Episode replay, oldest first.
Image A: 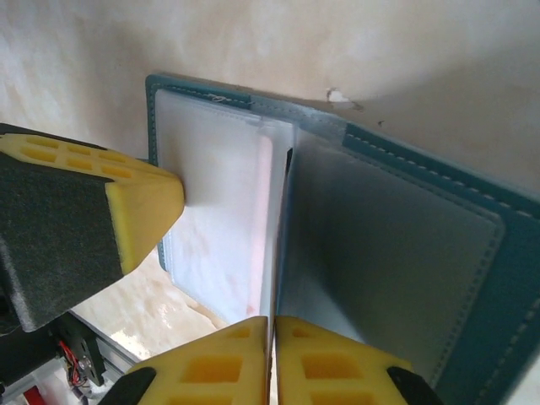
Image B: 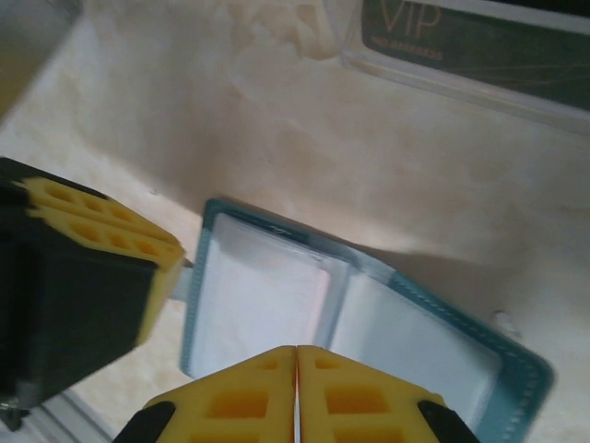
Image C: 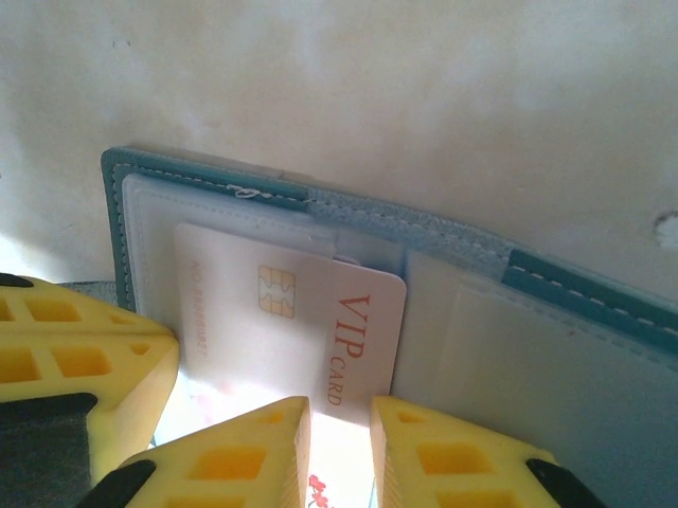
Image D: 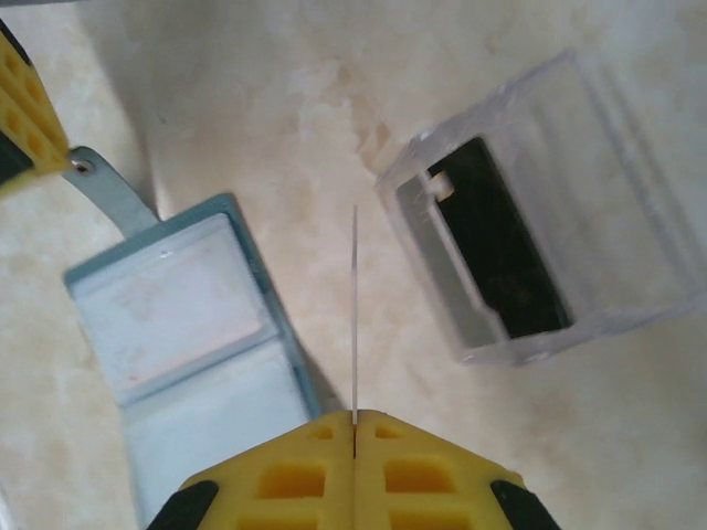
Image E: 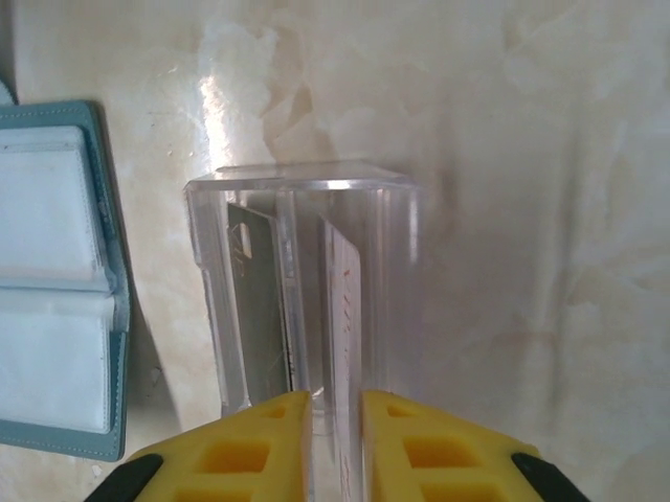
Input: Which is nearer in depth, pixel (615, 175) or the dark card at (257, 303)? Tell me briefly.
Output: pixel (615, 175)
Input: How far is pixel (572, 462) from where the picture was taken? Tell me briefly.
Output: Roughly 16 centimetres from the viewpoint.
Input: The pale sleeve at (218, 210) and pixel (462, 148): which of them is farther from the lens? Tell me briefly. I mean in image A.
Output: The pale sleeve at (218, 210) is the farther one.
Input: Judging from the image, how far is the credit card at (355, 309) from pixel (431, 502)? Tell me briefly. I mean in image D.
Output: Just about 17 centimetres.
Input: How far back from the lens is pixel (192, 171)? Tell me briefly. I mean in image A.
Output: 14 centimetres.
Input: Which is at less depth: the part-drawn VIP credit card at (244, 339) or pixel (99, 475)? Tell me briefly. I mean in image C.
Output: pixel (99, 475)
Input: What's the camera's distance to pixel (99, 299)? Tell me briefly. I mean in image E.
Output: Roughly 18 centimetres.
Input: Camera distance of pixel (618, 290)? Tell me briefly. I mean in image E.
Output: Somewhere near 14 centimetres.
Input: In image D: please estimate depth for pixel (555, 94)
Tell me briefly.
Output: 22 centimetres from the camera.
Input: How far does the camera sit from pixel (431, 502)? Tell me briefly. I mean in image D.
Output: I'd say 6 centimetres.
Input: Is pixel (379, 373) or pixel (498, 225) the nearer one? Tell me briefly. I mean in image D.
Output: That would be pixel (498, 225).
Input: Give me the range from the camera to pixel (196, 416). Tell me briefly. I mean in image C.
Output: Close to 12 centimetres.
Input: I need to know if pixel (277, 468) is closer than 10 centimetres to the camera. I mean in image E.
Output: yes
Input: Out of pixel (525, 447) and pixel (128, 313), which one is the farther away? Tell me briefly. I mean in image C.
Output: Pixel (128, 313), by depth.
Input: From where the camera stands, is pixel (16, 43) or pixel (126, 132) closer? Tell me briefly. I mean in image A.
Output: Going with pixel (126, 132).
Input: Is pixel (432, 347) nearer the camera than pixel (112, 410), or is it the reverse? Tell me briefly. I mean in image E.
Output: Pixel (432, 347) is nearer the lens.
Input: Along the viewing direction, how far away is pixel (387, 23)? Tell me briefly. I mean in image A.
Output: Estimated at 8 centimetres.
